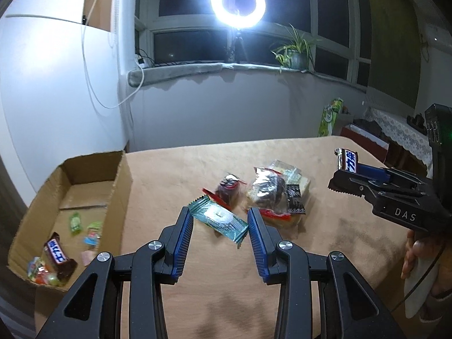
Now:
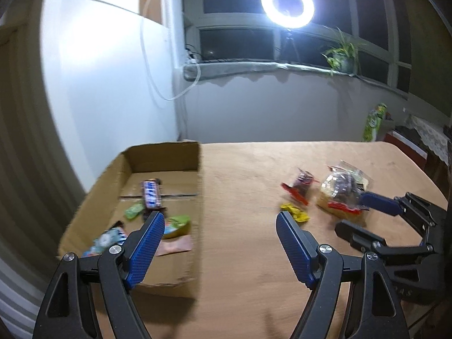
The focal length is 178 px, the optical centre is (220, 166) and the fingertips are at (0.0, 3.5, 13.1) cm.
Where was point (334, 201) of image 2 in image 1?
[258, 207]
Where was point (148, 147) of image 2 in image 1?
[81, 159]
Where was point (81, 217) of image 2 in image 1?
[24, 230]
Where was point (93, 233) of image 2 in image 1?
[36, 245]
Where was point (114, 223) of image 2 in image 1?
[52, 235]
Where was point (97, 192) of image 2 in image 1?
[37, 206]
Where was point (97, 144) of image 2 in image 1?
[35, 158]
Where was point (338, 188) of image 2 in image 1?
[262, 192]
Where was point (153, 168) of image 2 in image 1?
[90, 179]
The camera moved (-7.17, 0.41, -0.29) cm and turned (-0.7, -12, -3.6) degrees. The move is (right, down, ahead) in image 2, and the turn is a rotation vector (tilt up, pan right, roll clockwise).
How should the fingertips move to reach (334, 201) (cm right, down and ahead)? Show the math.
Same point in image 1: (258, 207)
Lens distortion: too large to triangulate
Depth by eye ~ 20.1 cm
Right of the camera ~ 15.5 cm
Down from the camera ~ 4.8 cm
From the fingertips = (right, down, depth) - fingertips = (15.5, 4.8, 20.1) - (0.0, 3.5, 13.1) = (15.5, 1.3, 7.0) cm
Between the fingers? no
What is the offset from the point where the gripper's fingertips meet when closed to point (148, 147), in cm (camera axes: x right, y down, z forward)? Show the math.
Same point in image 1: (81, 159)
Lens distortion: too large to triangulate
Depth by eye ~ 32.6 cm
Right of the camera ~ -14.0 cm
Down from the camera ~ -3.6 cm
From the fingertips = (right, down, depth) - fingertips = (-14.0, -3.6, 32.6) - (0.0, 3.5, 13.1) = (-14.0, -7.1, 19.5) cm
Between the fingers? no
